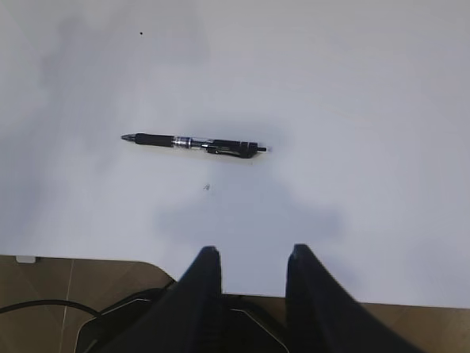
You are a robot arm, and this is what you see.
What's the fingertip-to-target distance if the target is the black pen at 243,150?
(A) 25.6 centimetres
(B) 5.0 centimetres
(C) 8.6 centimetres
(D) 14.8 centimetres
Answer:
A
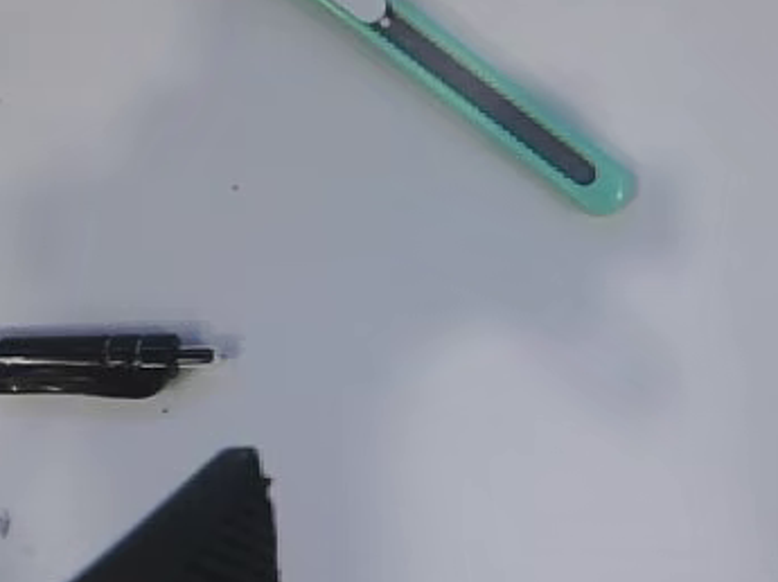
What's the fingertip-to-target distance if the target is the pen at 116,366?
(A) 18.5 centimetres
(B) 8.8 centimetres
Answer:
A
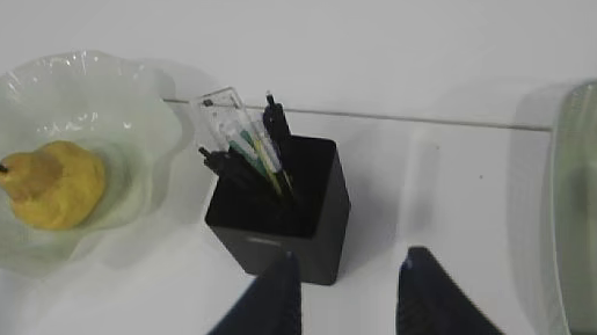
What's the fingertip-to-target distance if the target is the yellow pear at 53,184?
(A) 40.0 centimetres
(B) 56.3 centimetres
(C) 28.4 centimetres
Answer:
A
